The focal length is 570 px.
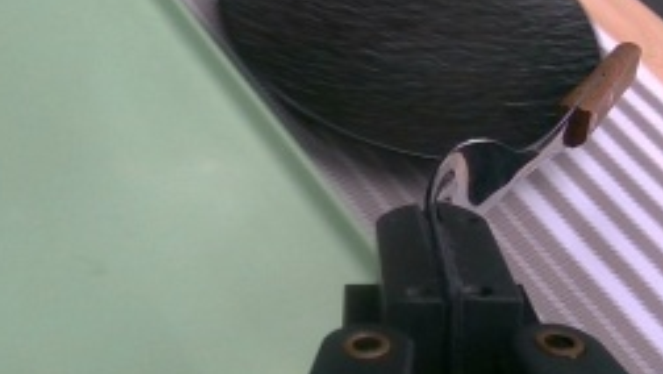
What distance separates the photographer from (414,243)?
0.105m

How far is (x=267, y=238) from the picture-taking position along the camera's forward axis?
228mm

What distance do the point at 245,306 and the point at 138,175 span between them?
72 millimetres

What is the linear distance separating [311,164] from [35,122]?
11.4 cm

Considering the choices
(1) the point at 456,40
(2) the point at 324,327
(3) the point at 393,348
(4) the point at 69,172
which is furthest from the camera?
(1) the point at 456,40

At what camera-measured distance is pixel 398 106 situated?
0.270 m

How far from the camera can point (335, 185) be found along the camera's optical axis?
25.0 centimetres

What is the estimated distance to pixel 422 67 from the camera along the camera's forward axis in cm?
29.3

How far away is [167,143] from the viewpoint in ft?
0.813

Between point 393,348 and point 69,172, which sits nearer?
point 393,348

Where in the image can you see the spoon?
(530, 148)

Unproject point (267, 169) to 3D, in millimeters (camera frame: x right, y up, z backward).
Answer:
(-27, 7, -247)

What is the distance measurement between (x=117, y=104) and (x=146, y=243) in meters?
0.071

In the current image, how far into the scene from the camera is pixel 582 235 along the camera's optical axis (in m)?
0.256

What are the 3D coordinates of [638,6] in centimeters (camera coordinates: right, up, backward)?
(21.4, 12.6, -38.9)

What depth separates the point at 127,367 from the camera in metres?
0.193

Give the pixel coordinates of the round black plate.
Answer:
(406, 17)

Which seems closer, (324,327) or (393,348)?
(393,348)

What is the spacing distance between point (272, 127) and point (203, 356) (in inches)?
3.93
